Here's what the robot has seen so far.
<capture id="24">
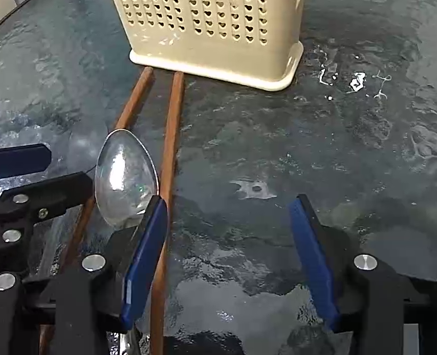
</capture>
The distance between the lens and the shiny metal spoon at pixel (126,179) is 0.16 metres.
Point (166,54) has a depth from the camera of 0.22 metres.
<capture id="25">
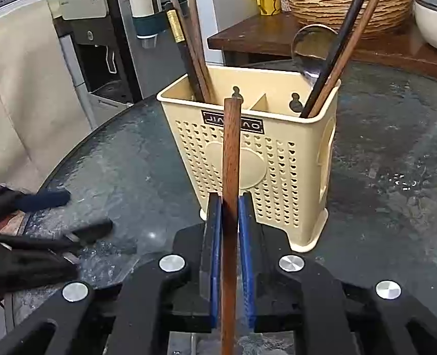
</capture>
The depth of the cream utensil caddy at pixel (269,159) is 0.24 metres.
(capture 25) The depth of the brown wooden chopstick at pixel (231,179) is 0.13 metres.
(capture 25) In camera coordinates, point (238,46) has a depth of 0.86 metres.
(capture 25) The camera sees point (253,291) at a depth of 0.08 metres.
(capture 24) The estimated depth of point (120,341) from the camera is 0.13 metres.
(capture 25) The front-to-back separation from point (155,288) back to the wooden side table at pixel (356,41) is 0.12 metres.
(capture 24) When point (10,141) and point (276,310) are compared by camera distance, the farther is point (10,141).
